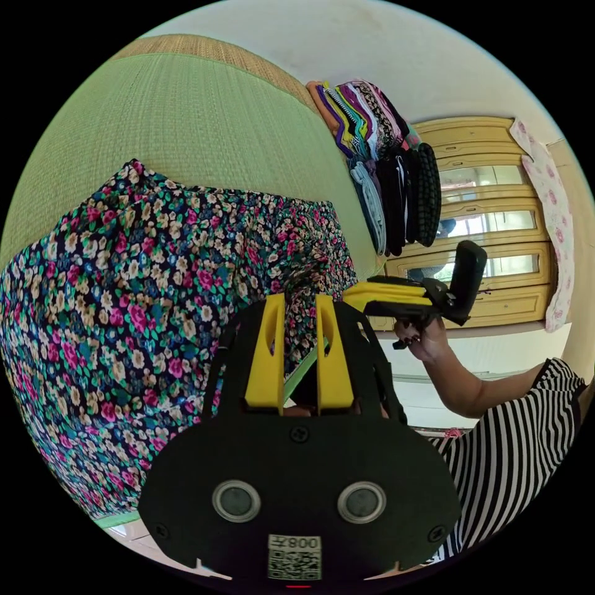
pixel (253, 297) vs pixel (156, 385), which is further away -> Pixel (253, 297)
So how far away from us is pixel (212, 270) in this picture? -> 14.8 cm
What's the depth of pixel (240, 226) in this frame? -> 17.0 cm
